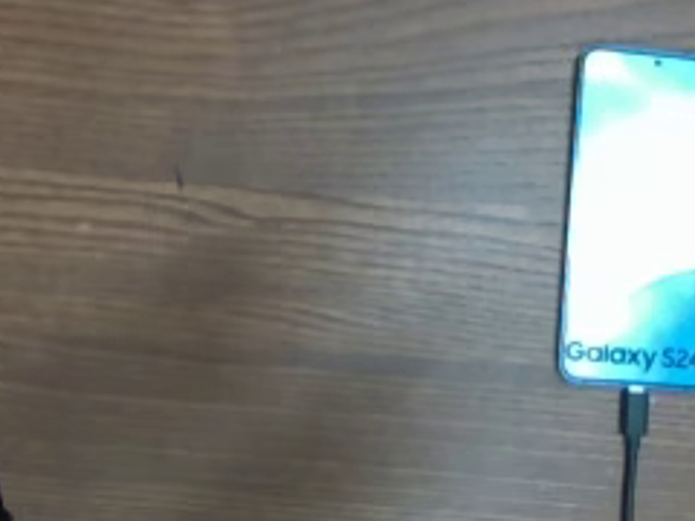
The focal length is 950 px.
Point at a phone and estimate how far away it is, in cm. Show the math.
Pixel: (650, 154)
Edge pixels: (637, 383), (656, 50)
Apparent span = √((656 − 637)² + (383 − 50)²) = 334 px
Physical span ≈ 15.8 cm
Distance = focal length × physical span ÷ apparent span = 950 × 15.8 ÷ 334 = 44.9 cm
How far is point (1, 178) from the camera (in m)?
0.425
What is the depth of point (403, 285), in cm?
43.7
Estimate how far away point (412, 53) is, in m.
0.449
